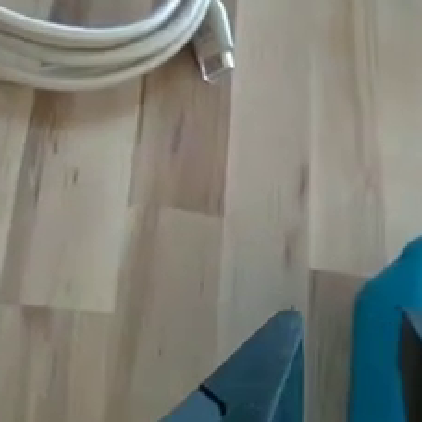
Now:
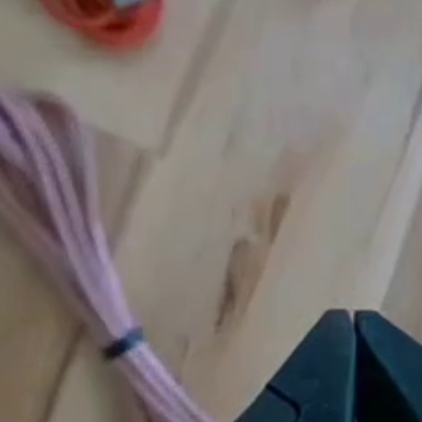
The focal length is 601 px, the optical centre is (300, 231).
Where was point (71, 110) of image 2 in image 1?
out of view
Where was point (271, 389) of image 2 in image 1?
on the gripper
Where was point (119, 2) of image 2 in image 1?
out of view
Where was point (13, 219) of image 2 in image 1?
out of view
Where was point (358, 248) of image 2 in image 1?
out of view
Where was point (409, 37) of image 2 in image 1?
out of view
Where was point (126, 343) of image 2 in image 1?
out of view
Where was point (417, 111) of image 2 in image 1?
out of view
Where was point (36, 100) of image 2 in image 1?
out of view
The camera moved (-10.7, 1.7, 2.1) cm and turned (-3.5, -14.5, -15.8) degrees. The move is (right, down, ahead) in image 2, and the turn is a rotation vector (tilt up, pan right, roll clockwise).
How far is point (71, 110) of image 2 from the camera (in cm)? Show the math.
Same point in image 1: out of view, so can't triangulate
Depth ≈ 19.2 cm
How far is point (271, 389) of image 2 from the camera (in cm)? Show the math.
Same point in image 1: it moves with the camera, so can't triangulate
Depth ≈ 7.3 cm
